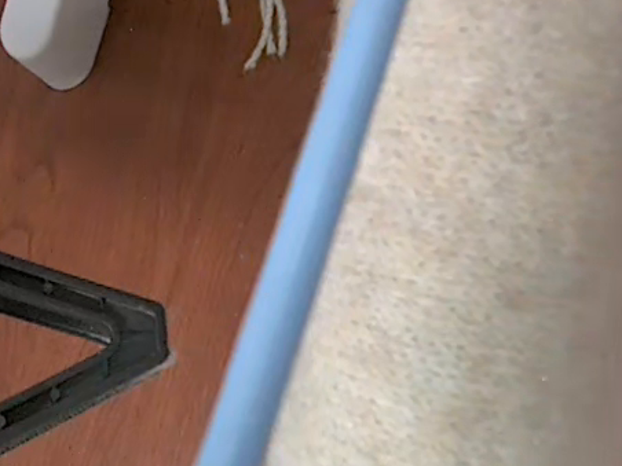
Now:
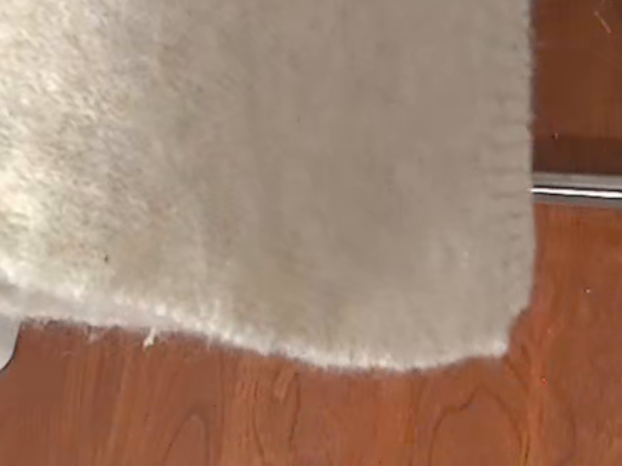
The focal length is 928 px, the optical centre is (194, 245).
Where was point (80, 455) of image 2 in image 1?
[164, 183]
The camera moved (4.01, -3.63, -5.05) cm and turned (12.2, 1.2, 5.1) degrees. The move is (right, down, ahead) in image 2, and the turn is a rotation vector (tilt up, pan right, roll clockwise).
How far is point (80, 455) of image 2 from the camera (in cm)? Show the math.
Same point in image 1: (164, 183)
Lens distortion: small, but non-square pixels can throw off triangulation
Depth by eye ≈ 51.5 cm
